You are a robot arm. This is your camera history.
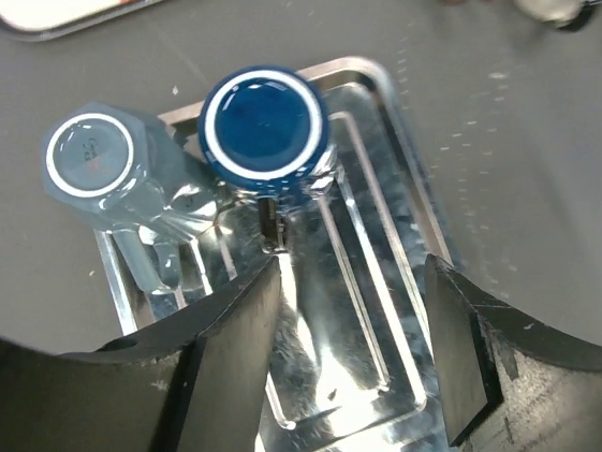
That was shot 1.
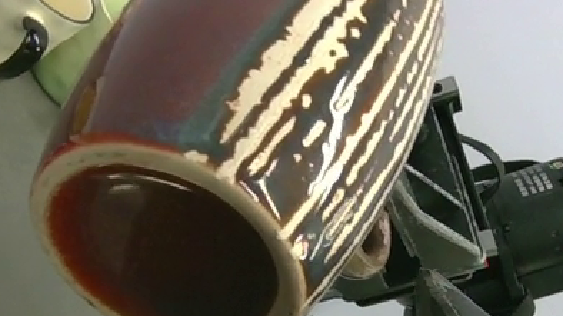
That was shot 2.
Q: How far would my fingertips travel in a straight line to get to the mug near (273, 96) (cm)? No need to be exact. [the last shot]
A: 8 cm
